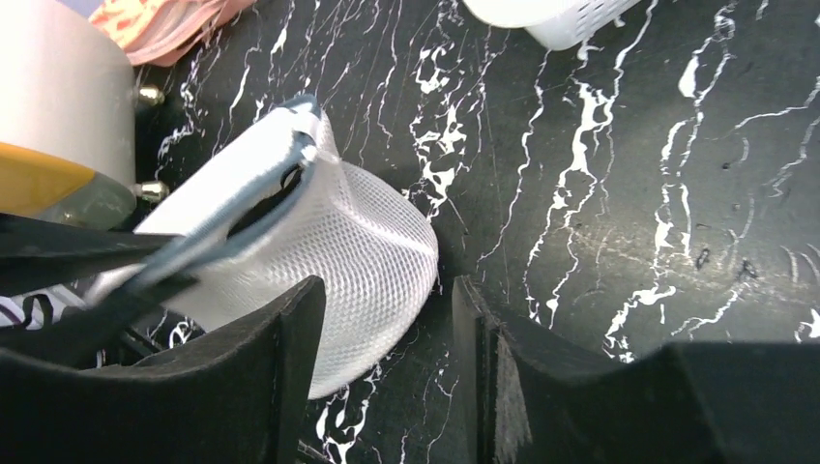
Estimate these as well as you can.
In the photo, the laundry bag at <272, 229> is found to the left of the gripper.
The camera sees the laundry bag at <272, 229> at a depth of 188 mm.
